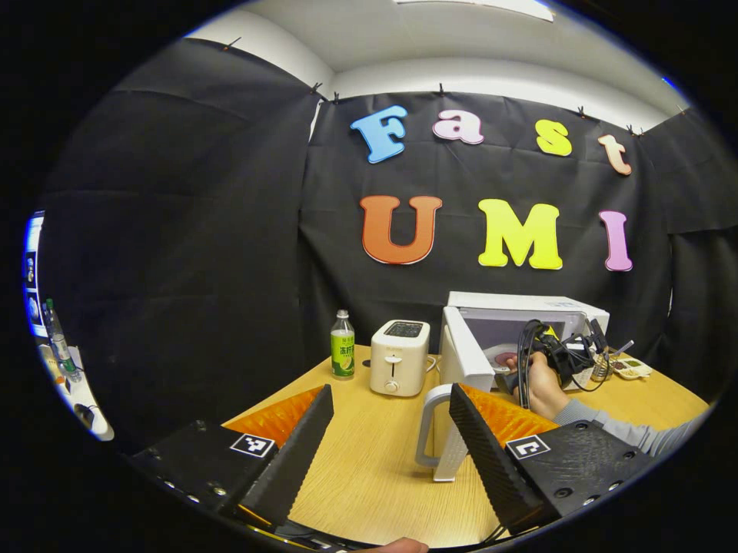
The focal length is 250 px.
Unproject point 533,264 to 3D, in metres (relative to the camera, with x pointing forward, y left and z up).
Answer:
(0.770, -0.609, 0.054)

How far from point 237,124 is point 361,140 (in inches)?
22.10

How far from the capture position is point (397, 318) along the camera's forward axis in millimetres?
915

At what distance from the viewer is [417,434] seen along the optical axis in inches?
14.05

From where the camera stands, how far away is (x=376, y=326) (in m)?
0.94

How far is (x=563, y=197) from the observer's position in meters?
0.72

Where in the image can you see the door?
(466,353)

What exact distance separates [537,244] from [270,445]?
99.3 centimetres

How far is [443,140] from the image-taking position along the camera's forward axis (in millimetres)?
871

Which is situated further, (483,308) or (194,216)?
(194,216)

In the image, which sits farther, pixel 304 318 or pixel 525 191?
pixel 304 318

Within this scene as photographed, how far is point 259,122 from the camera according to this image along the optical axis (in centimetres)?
72.8

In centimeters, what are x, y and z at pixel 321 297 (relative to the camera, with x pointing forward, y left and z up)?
(100.9, 19.8, -9.9)

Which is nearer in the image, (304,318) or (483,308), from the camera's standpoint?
(483,308)

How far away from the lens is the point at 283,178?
894mm

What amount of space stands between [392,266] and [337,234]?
27.2cm

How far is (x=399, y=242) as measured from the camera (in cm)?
91.9

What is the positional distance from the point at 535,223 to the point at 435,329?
0.61 m
